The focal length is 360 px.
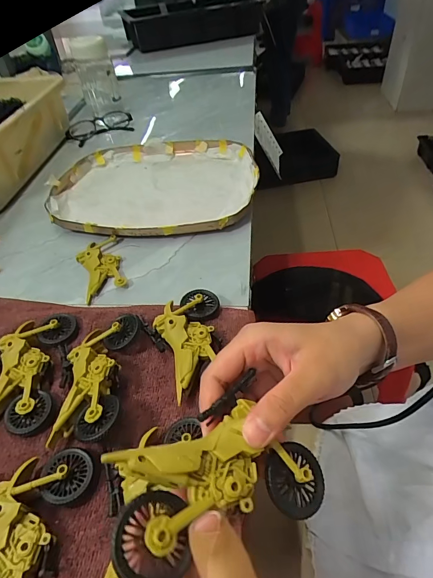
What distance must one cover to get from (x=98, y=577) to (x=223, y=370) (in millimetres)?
147

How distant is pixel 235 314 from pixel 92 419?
16.1cm

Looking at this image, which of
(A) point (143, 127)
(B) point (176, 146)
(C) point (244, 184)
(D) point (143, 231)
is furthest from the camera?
(A) point (143, 127)

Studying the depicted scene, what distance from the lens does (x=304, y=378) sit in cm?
19.8

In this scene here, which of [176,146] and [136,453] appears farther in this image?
[176,146]

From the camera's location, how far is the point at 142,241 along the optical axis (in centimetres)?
45.4

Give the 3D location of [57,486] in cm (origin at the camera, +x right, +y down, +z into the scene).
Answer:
(-11.0, 13.6, 24.7)

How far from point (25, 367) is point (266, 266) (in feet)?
2.030

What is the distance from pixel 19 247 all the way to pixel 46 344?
0.194 meters

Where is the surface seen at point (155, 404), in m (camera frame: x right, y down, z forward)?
(-0.050, 0.095, 0.294)

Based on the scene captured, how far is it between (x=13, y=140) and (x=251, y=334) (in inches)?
19.54

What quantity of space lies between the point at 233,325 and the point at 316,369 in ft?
0.482

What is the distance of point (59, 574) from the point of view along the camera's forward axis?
0.219m

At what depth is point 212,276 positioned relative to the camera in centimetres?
40.8

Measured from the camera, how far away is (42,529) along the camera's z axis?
22.4 centimetres

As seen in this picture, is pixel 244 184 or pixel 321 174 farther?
pixel 321 174

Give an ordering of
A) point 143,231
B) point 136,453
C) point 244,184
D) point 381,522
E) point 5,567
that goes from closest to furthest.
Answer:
point 136,453 → point 5,567 → point 381,522 → point 143,231 → point 244,184

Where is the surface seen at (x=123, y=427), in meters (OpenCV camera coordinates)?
(-0.073, 0.108, 0.279)

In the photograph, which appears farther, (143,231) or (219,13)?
(219,13)

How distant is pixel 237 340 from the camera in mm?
225

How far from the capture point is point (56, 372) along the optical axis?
32.1 cm

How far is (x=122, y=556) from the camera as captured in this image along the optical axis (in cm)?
15.4

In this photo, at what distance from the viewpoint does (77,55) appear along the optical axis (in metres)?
0.624
